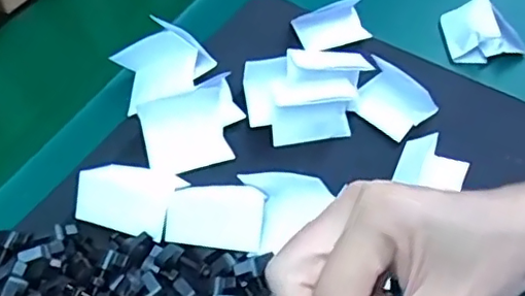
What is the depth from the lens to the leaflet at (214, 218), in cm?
38.7
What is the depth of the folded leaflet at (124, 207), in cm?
39.3
